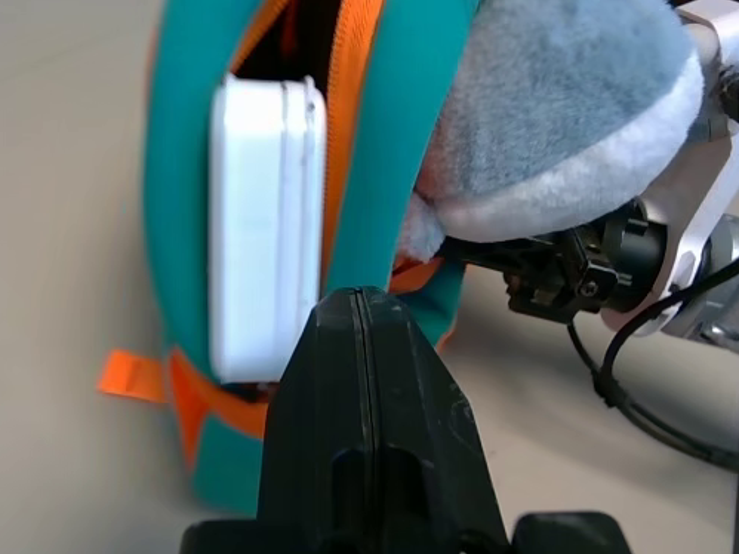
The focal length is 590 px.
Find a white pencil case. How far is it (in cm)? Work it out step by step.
Pixel: (264, 227)
Edges: (258, 384), (269, 82)
Size in pixels = sqrt((269 - 258)^2 + (384 - 82)^2) = 302 px
Real size: about 8.1 cm
Distance = focal length * real size / size in pixels = 590 * 8.1 / 302 = 15.8 cm
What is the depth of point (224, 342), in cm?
15.9
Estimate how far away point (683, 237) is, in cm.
22.9
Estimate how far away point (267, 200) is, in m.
0.152
